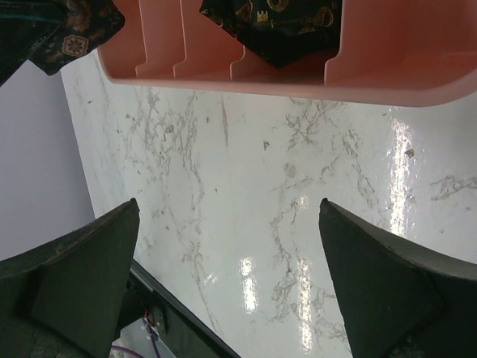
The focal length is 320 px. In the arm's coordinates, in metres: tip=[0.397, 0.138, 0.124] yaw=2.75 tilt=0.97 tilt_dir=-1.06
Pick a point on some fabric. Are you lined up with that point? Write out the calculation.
Fabric: at (283, 13)
Spot straight below the gripper: (351, 158)
Gap right in the image ≈ 0.015 m, after correcting for the viewing angle (in raw pixels, the point is left of the landing spot)
Gap up in the image ≈ 0.083 m
Image right, in the arm's axes = (cos(yaw), sin(yaw)) = (cos(2.75), sin(2.75)) = (-0.924, 0.382)
Image up, in the arm's axes = (-sin(yaw), cos(yaw)) = (-0.382, -0.924)
Move = gap right × image right + gap up × image up = 0.015 × (-0.924, 0.382) + 0.083 × (-0.382, -0.924) = (-0.046, -0.071) m
Goal = tip + move = (0.397, 0.138) + (-0.046, -0.071) = (0.351, 0.067) m
Distance to move = √((-0.046)² + (-0.071)²) = 0.085 m
Lined up (within 0.02 m)? 0.085 ≥ 0.02, so no
